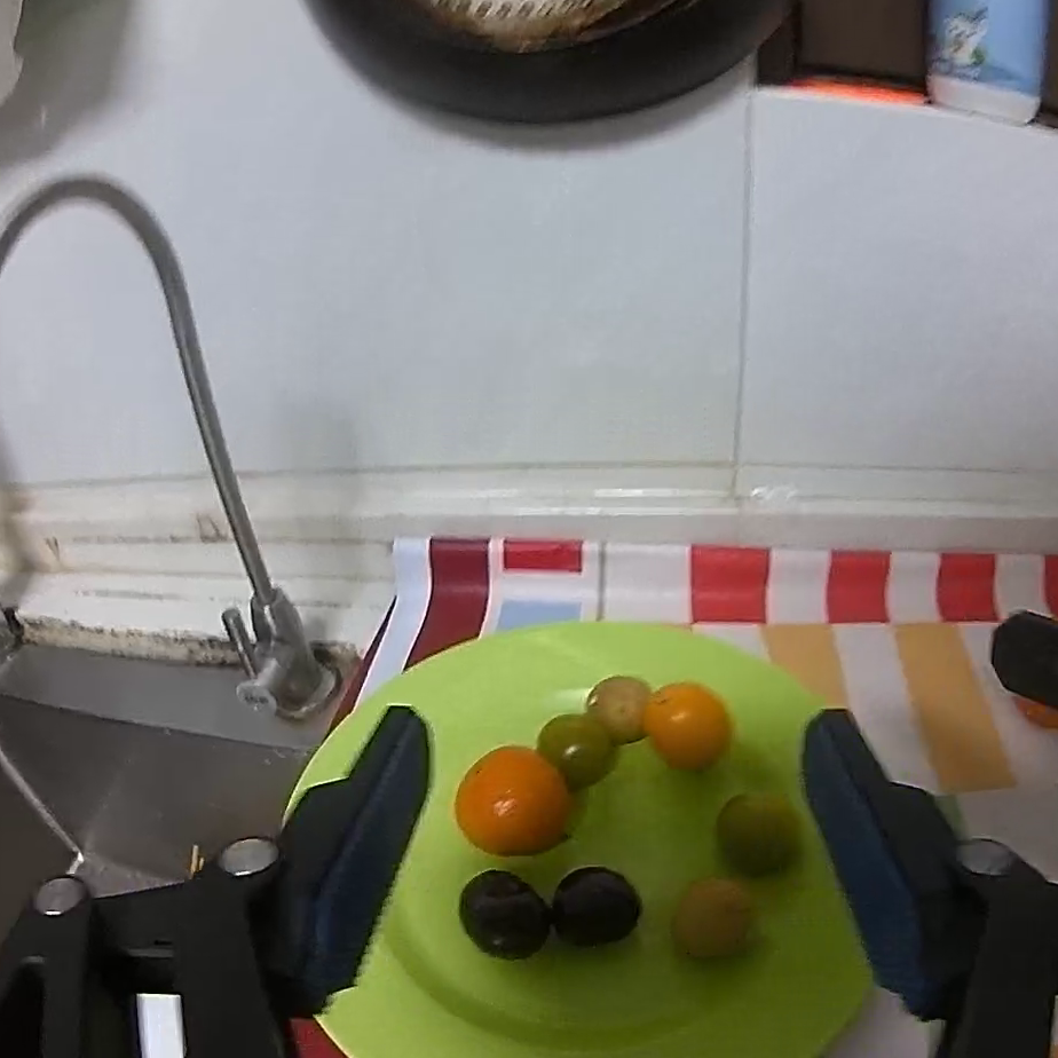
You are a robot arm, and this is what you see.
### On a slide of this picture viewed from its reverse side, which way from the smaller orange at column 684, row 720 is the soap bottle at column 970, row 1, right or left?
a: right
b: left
b

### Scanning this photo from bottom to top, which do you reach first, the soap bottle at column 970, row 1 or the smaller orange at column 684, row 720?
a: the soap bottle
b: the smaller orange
b

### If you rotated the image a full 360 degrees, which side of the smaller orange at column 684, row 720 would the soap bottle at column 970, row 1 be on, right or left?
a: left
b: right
b

